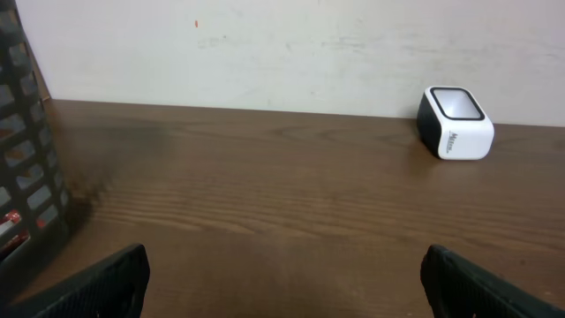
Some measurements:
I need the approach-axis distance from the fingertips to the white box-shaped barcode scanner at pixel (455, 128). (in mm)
about 345 mm
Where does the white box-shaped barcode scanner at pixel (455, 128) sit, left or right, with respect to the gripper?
right
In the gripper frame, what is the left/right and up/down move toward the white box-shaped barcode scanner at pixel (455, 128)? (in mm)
right: 264 mm / down: 78 mm
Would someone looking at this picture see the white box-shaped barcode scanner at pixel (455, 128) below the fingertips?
no
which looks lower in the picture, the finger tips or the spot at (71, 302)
the spot at (71, 302)
